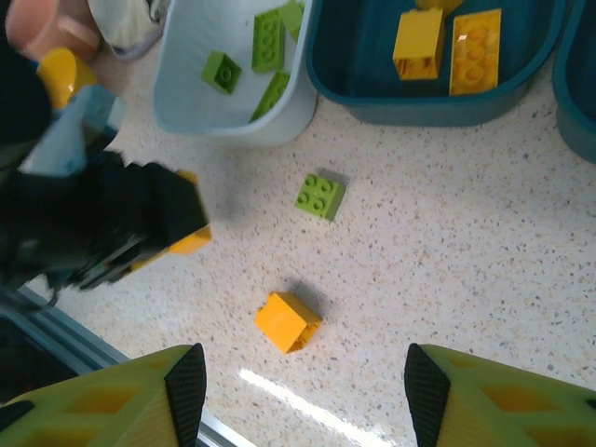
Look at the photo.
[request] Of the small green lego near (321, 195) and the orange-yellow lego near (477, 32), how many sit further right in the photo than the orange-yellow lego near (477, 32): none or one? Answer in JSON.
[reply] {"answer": "none"}
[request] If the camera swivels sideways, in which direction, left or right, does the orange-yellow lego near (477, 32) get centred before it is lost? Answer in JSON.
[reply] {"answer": "right"}
